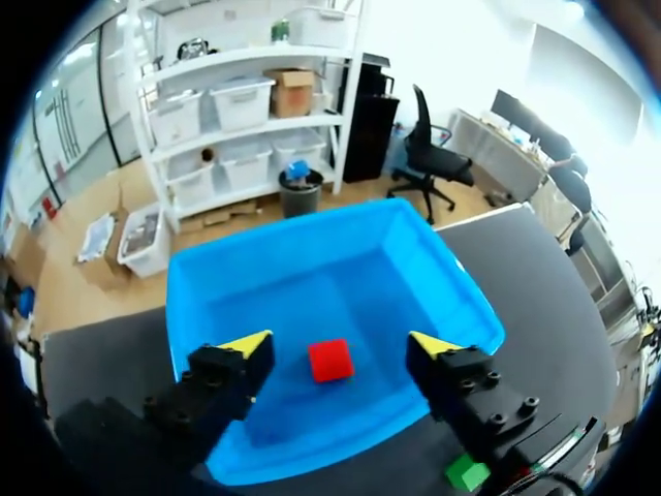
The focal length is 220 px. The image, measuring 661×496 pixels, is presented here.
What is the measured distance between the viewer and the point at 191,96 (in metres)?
0.596

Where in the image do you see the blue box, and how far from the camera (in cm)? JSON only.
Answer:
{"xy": [311, 253], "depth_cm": 20.6}

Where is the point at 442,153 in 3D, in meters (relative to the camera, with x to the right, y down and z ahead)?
(0.654, -0.634, 1.176)

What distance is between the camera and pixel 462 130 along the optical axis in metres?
1.957

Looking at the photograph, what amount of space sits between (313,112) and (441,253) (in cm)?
119.1

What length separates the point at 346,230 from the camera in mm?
206

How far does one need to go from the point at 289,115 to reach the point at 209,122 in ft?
1.437

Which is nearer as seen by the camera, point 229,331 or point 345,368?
point 345,368

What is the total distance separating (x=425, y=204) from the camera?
61.77 inches

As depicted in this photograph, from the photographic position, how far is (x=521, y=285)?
10.30 inches

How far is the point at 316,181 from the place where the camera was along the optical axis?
3.877 ft

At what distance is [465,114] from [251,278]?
2.547m

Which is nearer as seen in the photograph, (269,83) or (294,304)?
(294,304)

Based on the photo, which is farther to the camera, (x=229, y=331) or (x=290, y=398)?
(x=229, y=331)

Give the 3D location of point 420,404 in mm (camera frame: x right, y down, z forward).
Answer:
(49, 91, 101)

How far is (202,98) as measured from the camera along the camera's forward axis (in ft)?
2.291

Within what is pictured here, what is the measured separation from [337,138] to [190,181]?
91.3 cm

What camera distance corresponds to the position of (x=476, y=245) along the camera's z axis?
0.986ft
